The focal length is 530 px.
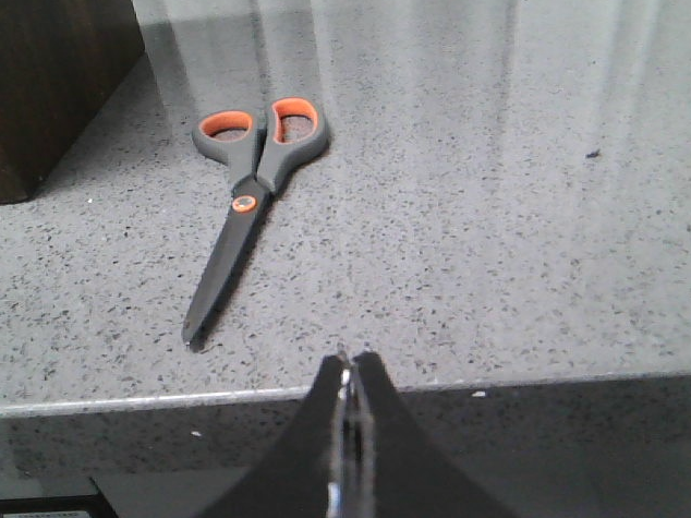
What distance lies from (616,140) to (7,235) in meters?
0.31

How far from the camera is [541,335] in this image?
182 millimetres

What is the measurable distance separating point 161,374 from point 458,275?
0.375 feet

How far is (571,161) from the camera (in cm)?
27.0

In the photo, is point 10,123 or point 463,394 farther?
point 10,123

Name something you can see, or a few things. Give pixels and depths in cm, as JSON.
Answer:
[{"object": "scissors", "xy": [255, 182], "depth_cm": 26.2}]

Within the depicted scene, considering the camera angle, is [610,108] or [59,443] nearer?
[59,443]

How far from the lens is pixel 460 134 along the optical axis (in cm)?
30.4

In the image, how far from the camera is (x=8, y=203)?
28.0 cm

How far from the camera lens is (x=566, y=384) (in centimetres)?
16.8

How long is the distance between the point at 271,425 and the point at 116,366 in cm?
5.8

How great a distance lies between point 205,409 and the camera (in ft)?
0.57

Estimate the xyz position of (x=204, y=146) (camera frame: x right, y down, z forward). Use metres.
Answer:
(-0.080, -0.063, 0.302)

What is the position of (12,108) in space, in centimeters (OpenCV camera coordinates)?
(-16.8, -7.6, 27.1)

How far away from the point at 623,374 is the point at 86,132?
1.086 ft

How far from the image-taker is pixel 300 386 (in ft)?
0.57

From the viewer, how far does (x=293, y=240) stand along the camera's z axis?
23.7 centimetres
